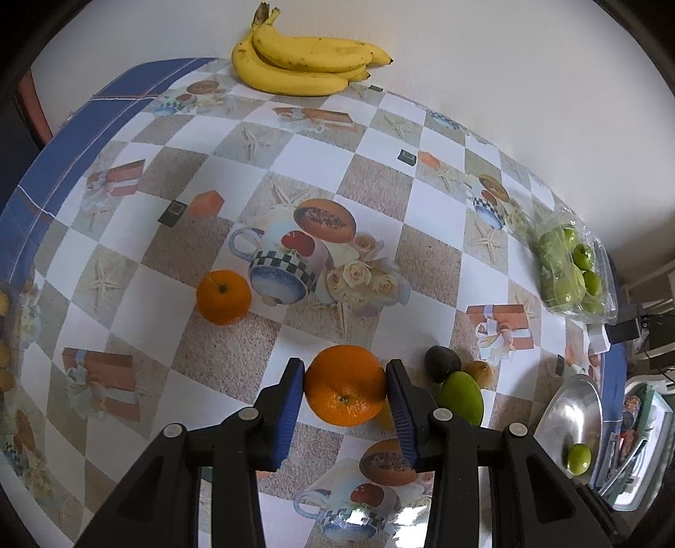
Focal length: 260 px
- Locate the checked tabletop and estimate the distance from the camera (cm). If it isn't there, say null.
- (430, 218), 23.7 cm
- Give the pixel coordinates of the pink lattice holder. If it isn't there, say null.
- null
- Which one is farther, camera-wise: the spot at pixel (548, 391) or the spot at pixel (241, 289)? Reply in plain English.
- It's the spot at pixel (548, 391).
- Any smaller orange in view?
- Yes
- At which pixel can you see a small brown fruit, and how far away, in cm? If it isn't there, say null.
- (480, 372), 18.0 cm
